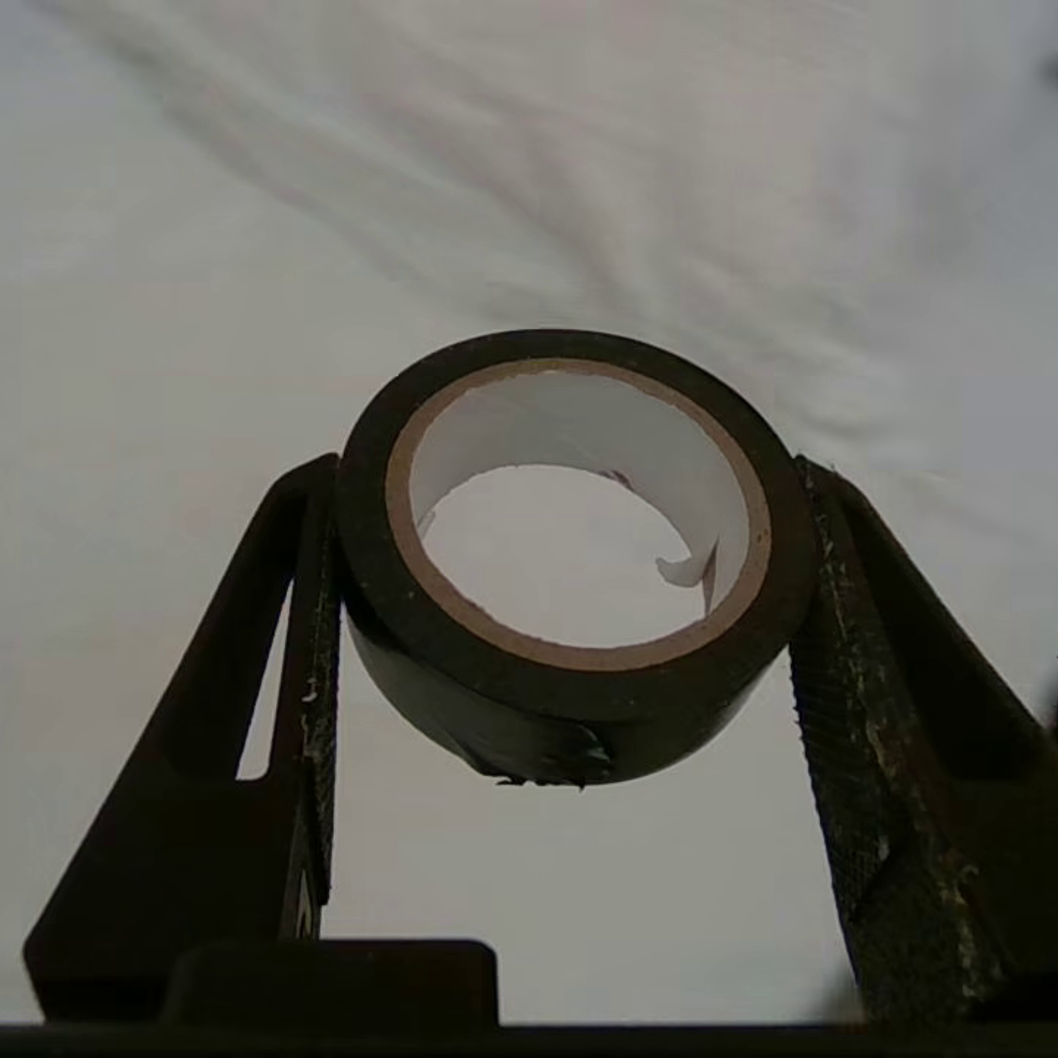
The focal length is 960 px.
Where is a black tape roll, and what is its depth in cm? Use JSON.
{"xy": [566, 711], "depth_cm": 9.0}
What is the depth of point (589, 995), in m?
0.317
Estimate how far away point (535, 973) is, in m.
0.318
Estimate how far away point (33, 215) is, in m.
0.466
